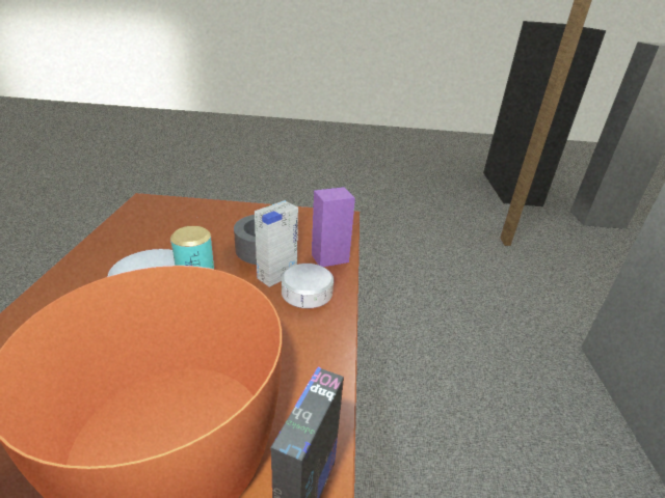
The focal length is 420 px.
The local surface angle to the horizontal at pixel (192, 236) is 1°.
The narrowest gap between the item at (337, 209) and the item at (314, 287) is 3.8 cm.
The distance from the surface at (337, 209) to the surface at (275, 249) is 12.6 cm.
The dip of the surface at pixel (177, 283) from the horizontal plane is 88°.
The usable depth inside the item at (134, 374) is 14.9 cm.
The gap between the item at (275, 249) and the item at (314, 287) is 1.2 cm.
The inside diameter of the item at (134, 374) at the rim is 23.9 cm.
